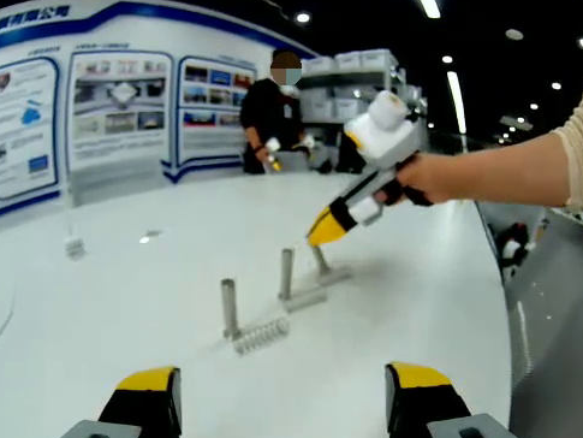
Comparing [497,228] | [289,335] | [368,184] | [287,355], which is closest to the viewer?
[287,355]

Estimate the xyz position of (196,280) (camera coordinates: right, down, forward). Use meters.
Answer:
(-0.122, 0.078, 0.304)

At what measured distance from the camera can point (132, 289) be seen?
26.8 centimetres

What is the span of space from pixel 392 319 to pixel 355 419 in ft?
0.440

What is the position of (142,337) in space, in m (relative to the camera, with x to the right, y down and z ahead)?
(-0.141, 0.109, 0.192)

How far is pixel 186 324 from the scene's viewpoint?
0.222 metres

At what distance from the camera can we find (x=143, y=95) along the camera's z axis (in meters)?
1.720

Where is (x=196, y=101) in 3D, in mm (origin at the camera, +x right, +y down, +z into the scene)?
(-876, -1140, 2133)

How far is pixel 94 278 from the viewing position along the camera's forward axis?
10.97 inches

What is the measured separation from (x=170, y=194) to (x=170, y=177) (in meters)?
1.440

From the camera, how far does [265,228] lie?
522mm

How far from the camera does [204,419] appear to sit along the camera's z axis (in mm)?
125

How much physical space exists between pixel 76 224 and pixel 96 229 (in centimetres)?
12.7

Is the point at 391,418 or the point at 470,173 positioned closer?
the point at 391,418

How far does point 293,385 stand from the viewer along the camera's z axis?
163mm

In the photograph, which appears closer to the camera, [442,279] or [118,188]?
[442,279]

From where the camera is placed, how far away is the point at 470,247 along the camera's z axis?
1.576ft

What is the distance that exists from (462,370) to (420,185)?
20.1cm

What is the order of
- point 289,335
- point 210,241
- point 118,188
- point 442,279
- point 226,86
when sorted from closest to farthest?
point 289,335, point 442,279, point 210,241, point 118,188, point 226,86

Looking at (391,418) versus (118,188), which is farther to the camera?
(118,188)

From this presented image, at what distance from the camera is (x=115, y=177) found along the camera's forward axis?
0.854 metres

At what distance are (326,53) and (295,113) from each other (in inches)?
105.12

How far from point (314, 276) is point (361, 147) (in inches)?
6.89
